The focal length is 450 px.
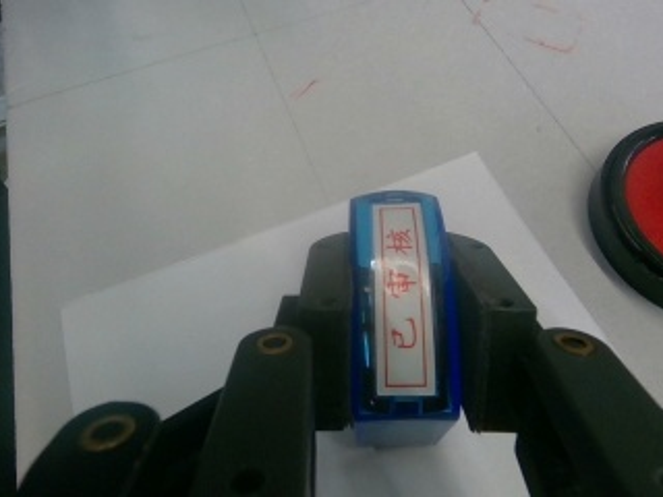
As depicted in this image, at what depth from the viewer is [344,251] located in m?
0.098

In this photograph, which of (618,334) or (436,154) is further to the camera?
(436,154)

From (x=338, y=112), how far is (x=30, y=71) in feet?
0.449

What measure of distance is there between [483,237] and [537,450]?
0.087 meters

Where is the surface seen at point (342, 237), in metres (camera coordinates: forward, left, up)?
(0.110, -0.003, 0.003)

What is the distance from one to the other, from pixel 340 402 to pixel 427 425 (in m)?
0.019

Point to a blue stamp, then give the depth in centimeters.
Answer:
[405, 311], 8.5 centimeters

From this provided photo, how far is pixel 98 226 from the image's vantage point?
161 millimetres

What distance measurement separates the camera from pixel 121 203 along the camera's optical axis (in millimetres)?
165

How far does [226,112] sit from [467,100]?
0.309ft

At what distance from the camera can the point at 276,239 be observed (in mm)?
152

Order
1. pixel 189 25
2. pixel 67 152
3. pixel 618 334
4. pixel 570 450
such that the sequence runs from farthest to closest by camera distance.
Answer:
pixel 189 25 > pixel 67 152 > pixel 618 334 > pixel 570 450

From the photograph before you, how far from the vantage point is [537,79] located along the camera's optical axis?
17.4 cm

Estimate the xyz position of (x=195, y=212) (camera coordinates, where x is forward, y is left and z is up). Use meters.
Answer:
(0.160, 0.047, 0.013)

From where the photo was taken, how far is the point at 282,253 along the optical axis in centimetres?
15.0

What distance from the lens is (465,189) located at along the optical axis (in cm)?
15.4

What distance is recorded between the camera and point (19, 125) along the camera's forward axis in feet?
0.611
